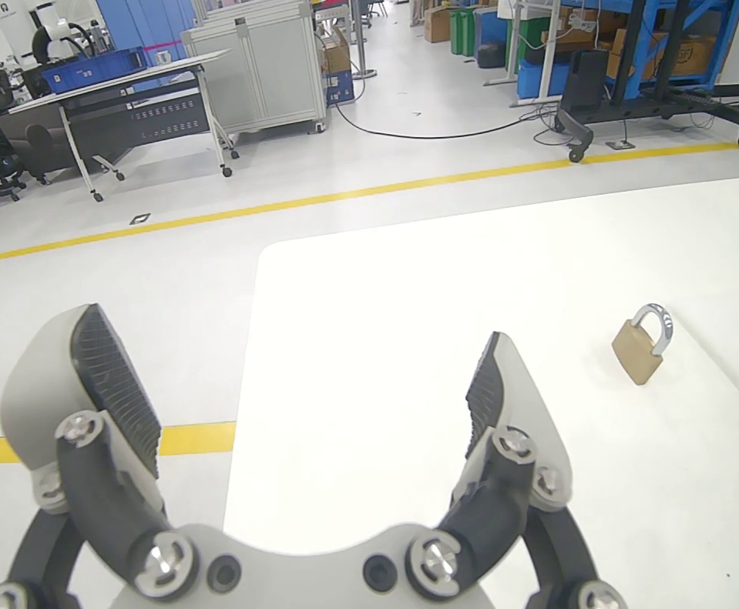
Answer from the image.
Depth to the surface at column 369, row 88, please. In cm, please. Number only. 399.4
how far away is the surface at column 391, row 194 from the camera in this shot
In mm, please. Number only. 2118
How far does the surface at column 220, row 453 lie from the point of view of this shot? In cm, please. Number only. 100.0
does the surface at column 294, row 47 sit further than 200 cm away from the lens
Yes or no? yes
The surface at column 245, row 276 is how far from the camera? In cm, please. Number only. 165.6
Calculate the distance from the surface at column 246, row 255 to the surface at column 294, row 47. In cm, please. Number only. 197.3
